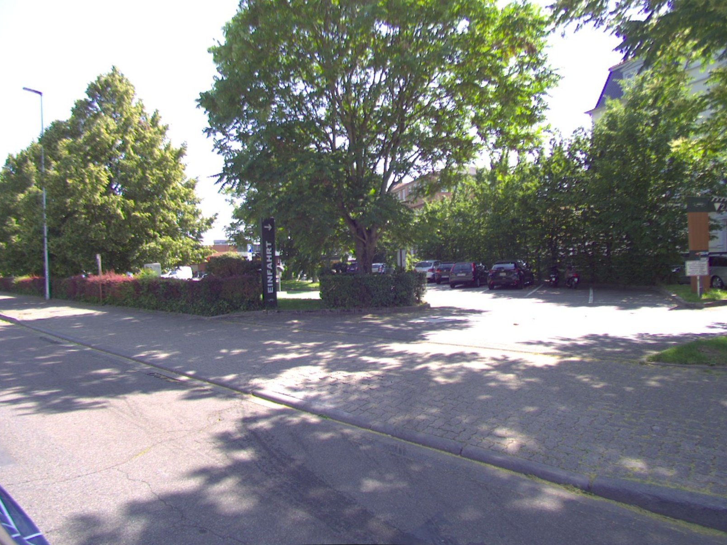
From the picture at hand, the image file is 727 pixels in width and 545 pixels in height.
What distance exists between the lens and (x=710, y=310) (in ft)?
41.4

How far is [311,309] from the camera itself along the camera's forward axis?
13935 millimetres

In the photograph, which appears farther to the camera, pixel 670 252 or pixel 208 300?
pixel 670 252

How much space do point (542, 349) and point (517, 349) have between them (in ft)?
1.24

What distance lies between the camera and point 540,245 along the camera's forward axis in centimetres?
2514

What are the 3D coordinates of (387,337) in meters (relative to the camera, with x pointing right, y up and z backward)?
(0.47, -1.24, -8.88)

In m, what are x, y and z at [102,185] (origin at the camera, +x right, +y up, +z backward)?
(-11.76, 3.81, -20.14)

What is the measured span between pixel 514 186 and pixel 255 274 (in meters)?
19.8

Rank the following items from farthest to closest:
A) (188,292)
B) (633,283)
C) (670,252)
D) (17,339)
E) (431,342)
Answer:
(633,283)
(670,252)
(188,292)
(17,339)
(431,342)

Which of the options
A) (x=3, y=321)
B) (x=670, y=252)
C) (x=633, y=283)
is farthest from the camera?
(x=633, y=283)

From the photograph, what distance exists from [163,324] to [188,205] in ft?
51.7

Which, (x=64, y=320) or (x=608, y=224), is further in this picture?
(x=608, y=224)

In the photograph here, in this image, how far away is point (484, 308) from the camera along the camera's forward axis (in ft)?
50.0

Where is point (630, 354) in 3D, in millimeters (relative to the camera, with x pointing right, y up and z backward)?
(3859, -1145, -6624)

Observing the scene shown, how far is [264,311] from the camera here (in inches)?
516

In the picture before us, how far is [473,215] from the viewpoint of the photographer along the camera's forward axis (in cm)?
3036

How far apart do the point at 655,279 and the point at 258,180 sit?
1721 centimetres

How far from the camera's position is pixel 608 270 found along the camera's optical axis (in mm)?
21809

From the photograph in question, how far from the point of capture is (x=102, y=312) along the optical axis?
16.1m

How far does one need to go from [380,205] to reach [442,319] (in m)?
3.87

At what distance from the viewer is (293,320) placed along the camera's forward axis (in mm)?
11894

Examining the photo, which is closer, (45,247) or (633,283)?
(633,283)

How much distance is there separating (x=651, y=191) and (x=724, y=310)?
9.37m
